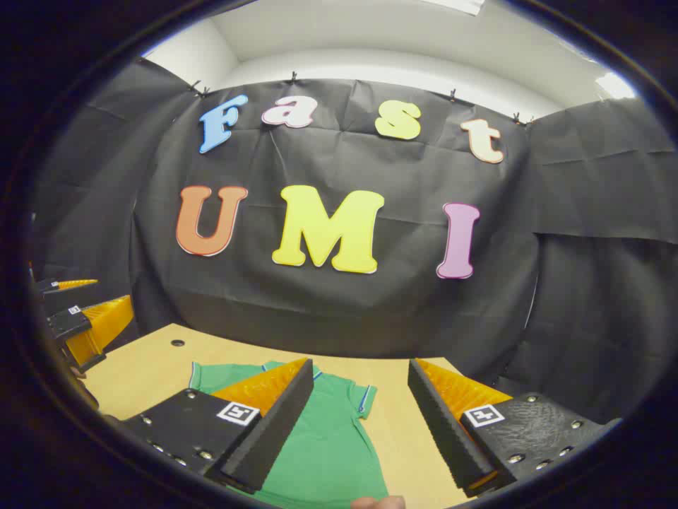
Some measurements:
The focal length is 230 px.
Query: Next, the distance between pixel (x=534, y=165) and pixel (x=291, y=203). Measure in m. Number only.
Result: 1.108
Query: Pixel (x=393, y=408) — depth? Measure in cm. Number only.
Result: 42.4
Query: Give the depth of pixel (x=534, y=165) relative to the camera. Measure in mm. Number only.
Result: 685
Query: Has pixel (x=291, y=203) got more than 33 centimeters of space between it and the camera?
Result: Yes.
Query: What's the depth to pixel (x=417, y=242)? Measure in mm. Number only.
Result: 742
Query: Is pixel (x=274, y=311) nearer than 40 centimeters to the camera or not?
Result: No.
